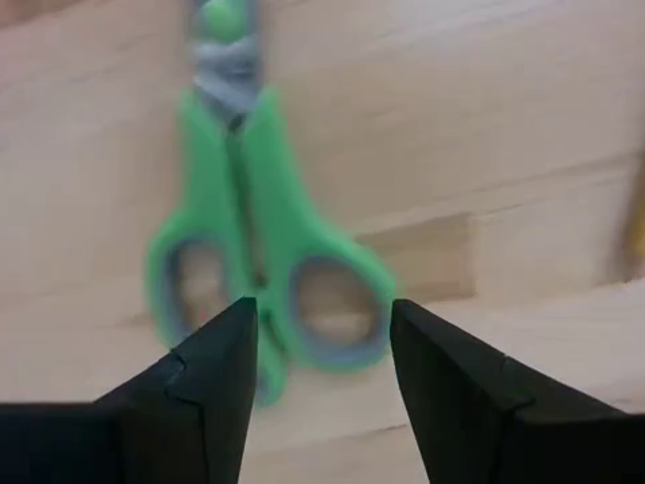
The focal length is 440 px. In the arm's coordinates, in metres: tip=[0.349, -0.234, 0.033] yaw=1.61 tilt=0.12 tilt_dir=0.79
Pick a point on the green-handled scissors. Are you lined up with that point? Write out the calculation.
Green-handled scissors: at (247, 230)
Where the gripper would land: (315, 269)
Offset right in the image ≈ -0.020 m
Offset up in the image ≈ 0.013 m
Image right, in the arm's axes = (cos(yaw), sin(yaw)) = (cos(1.61), sin(1.61)) = (-0.039, 0.999)
Image up, in the arm's axes = (-sin(yaw), cos(yaw)) = (-0.999, -0.039)
Move = offset right × image right + offset up × image up = -0.020 × (-0.039, 0.999) + 0.013 × (-0.999, -0.039) = (-0.012, -0.020) m
Goal = tip + move = (0.349, -0.234) + (-0.012, -0.020) = (0.337, -0.254) m
Length of the move = √((-0.012)² + (-0.020)²) = 0.023 m
Lined up (within 0.02 m)? 0.023 ≥ 0.02, so no
